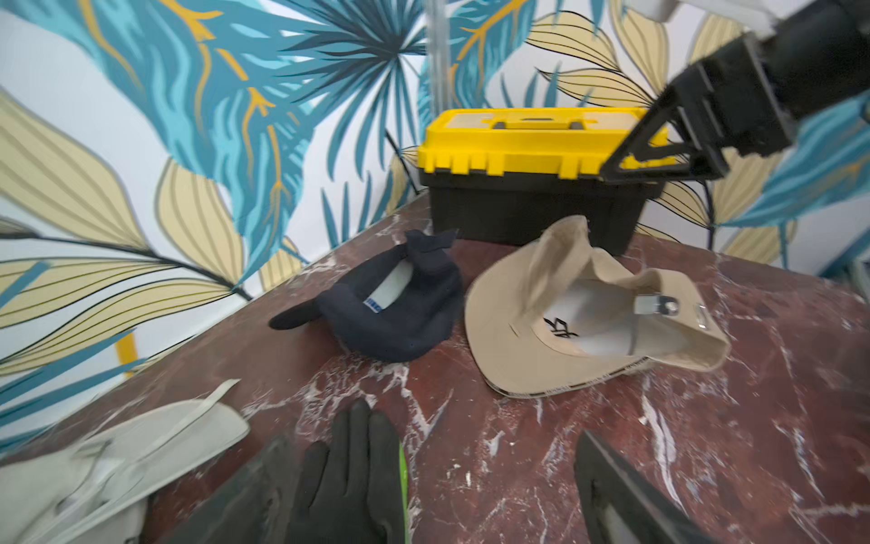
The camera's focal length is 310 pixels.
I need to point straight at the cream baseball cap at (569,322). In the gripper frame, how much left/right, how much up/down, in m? 0.163 m to the right, then 0.130 m down
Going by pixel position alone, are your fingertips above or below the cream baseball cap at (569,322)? below
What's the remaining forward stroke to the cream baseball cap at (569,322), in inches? around 9.5 in
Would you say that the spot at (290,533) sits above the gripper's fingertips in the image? no
